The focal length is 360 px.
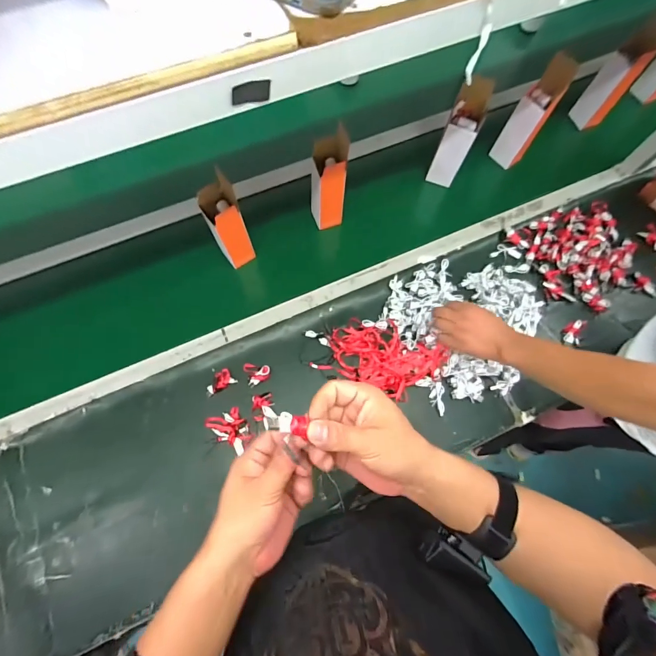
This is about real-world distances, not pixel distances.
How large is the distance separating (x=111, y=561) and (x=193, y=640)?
0.481m

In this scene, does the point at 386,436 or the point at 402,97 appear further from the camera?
the point at 402,97

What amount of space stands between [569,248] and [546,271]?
7.6 centimetres

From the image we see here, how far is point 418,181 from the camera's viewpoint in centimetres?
100.1

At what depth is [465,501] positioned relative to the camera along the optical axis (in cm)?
33.0

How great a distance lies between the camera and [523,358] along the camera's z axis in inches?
23.32

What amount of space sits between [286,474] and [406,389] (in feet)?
1.543

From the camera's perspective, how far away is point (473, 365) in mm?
757

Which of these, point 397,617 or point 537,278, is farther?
point 537,278

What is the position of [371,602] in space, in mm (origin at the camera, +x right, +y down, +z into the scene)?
(36, 232, 306)

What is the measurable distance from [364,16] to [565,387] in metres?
0.536

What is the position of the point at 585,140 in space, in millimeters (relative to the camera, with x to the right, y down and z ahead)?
(745, -543, 1050)

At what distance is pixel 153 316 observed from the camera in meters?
1.134

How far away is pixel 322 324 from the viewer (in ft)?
2.621

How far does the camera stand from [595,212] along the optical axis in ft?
2.993

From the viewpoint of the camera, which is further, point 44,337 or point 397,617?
point 44,337

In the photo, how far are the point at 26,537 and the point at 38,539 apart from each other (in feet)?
0.075

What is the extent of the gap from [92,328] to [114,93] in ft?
3.287

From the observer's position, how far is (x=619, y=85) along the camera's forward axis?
88.9cm

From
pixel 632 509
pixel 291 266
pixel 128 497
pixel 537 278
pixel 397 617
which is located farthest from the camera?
pixel 632 509

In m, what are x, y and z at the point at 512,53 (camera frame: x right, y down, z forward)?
(0.625, -0.927, 1.225)

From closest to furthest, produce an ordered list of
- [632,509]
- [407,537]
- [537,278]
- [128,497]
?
[407,537], [128,497], [537,278], [632,509]

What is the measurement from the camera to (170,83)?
30.1 cm
